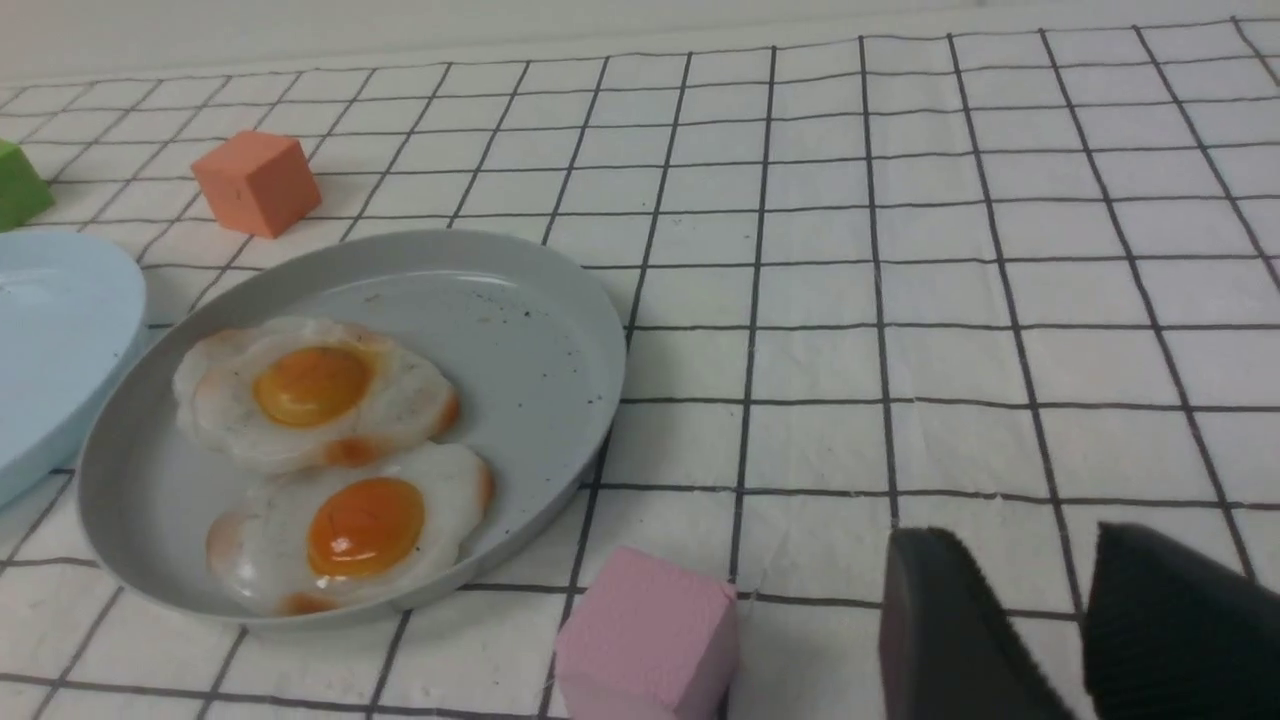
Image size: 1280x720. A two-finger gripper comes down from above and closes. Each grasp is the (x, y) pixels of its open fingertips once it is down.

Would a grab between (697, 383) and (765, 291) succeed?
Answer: No

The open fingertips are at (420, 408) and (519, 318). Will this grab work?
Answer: No

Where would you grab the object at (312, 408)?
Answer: [[216, 484], [408, 338]]

